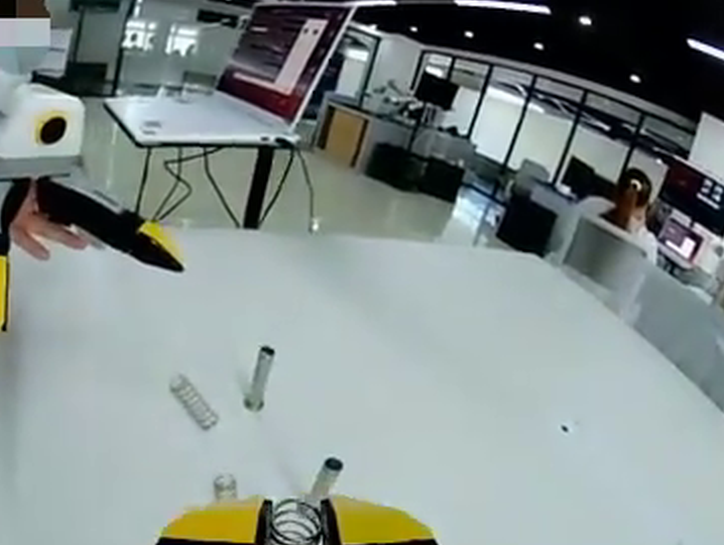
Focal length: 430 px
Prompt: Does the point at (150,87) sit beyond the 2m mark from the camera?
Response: yes

